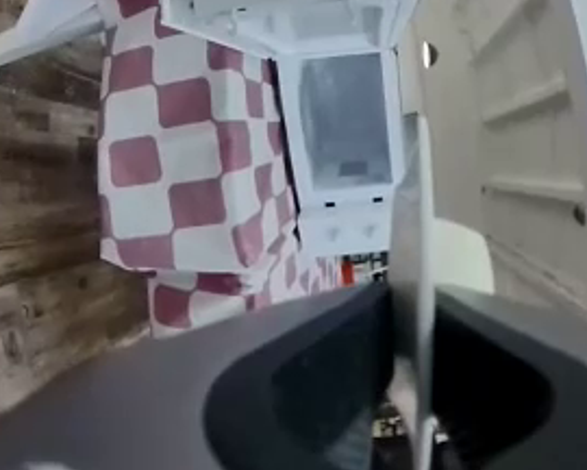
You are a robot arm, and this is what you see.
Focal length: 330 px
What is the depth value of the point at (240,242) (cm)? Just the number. 50.6
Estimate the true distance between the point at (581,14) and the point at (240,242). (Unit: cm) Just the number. 199.1
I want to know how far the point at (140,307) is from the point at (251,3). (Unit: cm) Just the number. 135.6
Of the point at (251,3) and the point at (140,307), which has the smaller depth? point at (251,3)
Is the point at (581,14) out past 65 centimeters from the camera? yes
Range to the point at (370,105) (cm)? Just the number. 64.0
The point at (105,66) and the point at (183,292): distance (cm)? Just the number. 39.0
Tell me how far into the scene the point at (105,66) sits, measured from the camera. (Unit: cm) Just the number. 49.7
